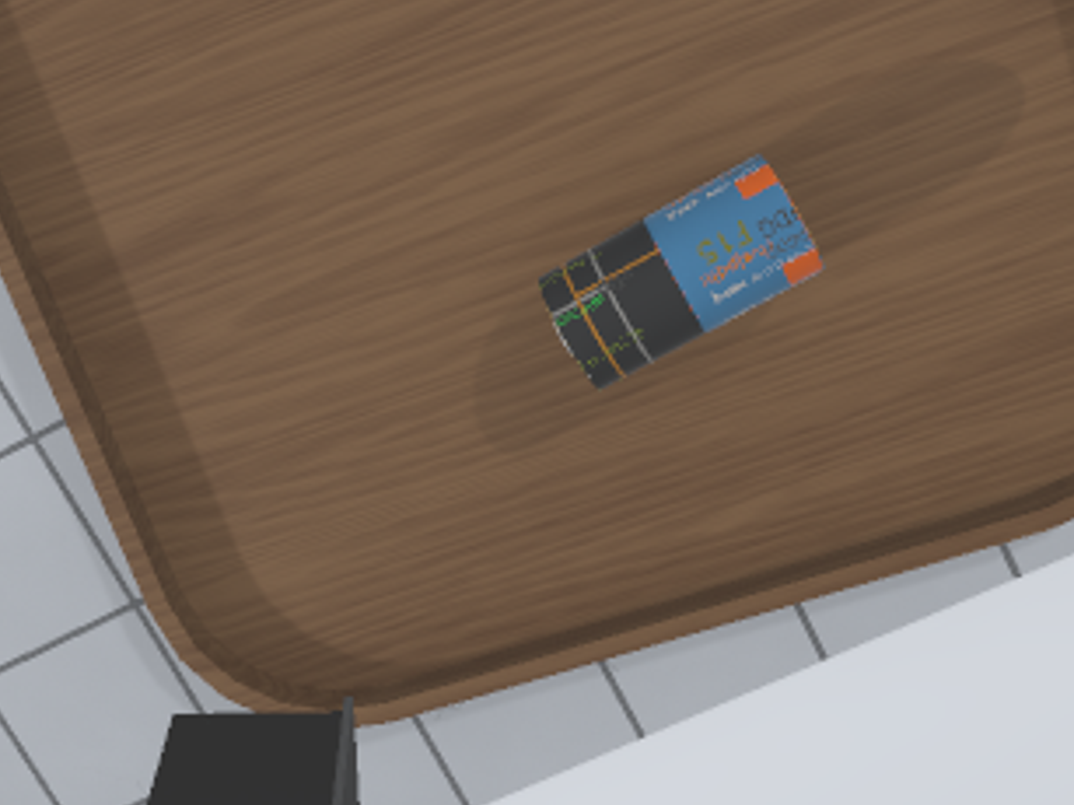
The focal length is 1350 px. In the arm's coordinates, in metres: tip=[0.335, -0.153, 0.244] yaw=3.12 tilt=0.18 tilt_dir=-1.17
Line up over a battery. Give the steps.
Battery: at (680, 274)
Spot straight below the gripper: (653, 328)
Gap right in the picture ≈ 0.005 m
Gap up in the picture ≈ 0.011 m
Picture right, in the arm's axes = (cos(yaw), sin(yaw)) = (cos(3.12), sin(3.12)) = (-1.000, 0.022)
Picture up, in the arm's axes = (-sin(yaw), cos(yaw)) = (-0.022, -1.000)
Move = gap right × picture right + gap up × picture up = 0.005 × (-1.000, 0.022) + 0.011 × (-0.022, -1.000) = (-0.005, -0.011) m
New position = tip + move = (0.335, -0.153) + (-0.005, -0.011) = (0.330, -0.164) m
Distance to move = √((-0.005)² + (-0.011)²) = 0.012 m
Lined up before moving (within 0.02 m)? 0.012 < 0.02, so yes
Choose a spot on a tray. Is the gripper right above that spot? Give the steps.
Tray: at (533, 29)
Spot straight below the gripper: (653, 328)
Gap right in the picture ≈ -0.023 m
Gap up in the picture ≈ 0.057 m
Picture right, in the arm's axes = (cos(yaw), sin(yaw)) = (cos(3.12), sin(3.12)) = (-1.000, 0.022)
Picture up, in the arm's axes = (-sin(yaw), cos(yaw)) = (-0.022, -1.000)
Move = gap right × picture right + gap up × picture up = -0.023 × (-1.000, 0.022) + 0.057 × (-0.022, -1.000) = (0.022, -0.058) m
New position = tip + move = (0.335, -0.153) + (0.022, -0.058) = (0.357, -0.211) m
Distance to move = √(0.022² + (-0.058)²) = 0.062 m
Lined up (within 0.02 m)? 0.062 ≥ 0.02, so no
